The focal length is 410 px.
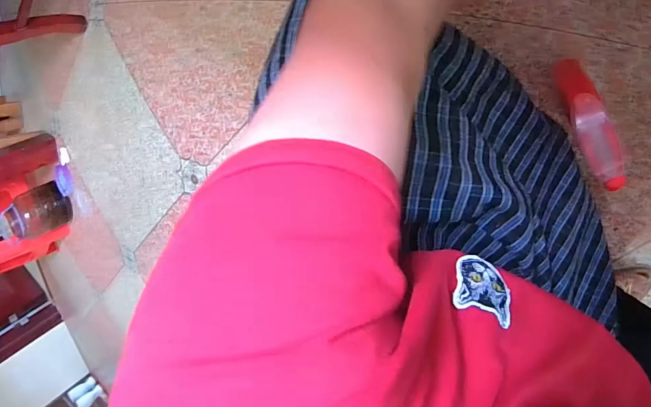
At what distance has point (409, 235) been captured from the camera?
1.188ft

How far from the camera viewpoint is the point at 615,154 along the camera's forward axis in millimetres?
261

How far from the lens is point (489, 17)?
0.495 m

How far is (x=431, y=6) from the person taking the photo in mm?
232

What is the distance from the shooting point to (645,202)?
0.481 metres

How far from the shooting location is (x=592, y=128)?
0.857 ft

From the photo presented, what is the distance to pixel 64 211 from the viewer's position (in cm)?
143.3

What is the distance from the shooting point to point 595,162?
0.271 metres

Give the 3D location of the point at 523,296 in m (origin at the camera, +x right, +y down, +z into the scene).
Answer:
(0.110, 0.057, 0.213)

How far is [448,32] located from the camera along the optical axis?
0.319 meters
